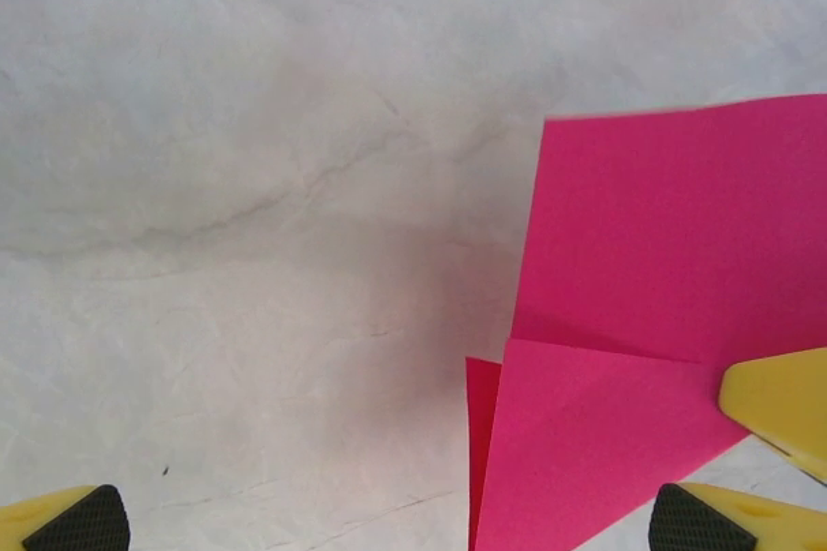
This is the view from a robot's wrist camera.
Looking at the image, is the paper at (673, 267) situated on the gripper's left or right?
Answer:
right
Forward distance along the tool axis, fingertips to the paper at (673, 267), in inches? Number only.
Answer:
3.9
